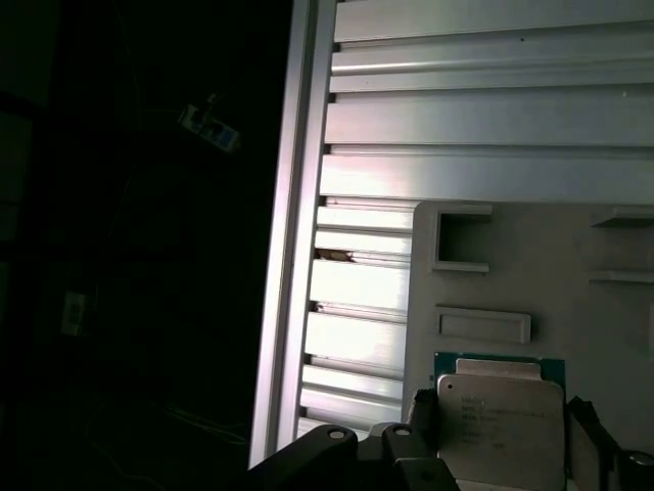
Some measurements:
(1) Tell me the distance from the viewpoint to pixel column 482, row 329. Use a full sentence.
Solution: The picture puts pixel column 482, row 329 at a depth of 247mm.
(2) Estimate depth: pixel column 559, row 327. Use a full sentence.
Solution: The depth at pixel column 559, row 327 is 237mm.
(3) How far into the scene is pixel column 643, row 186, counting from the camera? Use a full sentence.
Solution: Pixel column 643, row 186 lies at roughly 233mm from the camera.
